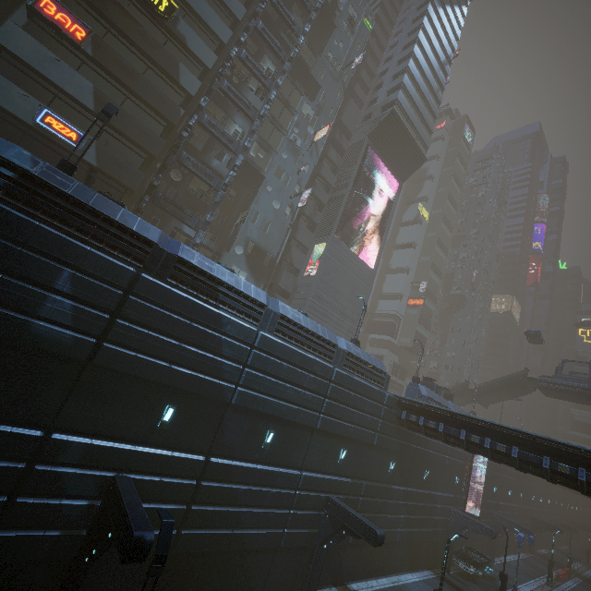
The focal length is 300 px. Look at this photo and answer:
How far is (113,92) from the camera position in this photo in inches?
762

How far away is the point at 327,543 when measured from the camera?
16.4 meters

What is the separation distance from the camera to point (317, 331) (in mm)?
17922

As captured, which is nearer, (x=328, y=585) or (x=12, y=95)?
(x=12, y=95)

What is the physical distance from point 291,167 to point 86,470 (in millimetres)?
30370

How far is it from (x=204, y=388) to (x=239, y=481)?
16.4ft

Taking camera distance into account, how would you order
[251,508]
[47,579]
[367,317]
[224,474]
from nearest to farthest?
[47,579] < [224,474] < [251,508] < [367,317]

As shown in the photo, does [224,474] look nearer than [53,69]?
Yes

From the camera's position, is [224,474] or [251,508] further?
[251,508]

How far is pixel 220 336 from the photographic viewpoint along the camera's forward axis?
13.3 metres

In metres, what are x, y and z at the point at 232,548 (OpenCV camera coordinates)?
(-2.90, 11.60, 13.57)

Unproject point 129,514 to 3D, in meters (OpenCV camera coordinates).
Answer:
(-4.88, 6.45, 8.70)

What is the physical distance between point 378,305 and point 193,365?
5281 cm

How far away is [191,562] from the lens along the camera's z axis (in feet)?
41.4

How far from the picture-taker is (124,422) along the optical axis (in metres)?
11.1

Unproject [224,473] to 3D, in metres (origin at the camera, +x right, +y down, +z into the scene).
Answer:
(-3.20, 8.05, 13.38)

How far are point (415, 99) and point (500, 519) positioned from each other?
173ft

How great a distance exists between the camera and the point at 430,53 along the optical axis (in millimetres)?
42812

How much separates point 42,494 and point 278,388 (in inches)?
371

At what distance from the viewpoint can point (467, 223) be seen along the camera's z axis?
250 feet

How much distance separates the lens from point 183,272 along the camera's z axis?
12.9 m

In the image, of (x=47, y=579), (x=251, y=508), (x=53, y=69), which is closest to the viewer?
(x=47, y=579)

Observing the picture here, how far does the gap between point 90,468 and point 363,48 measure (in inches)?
2068
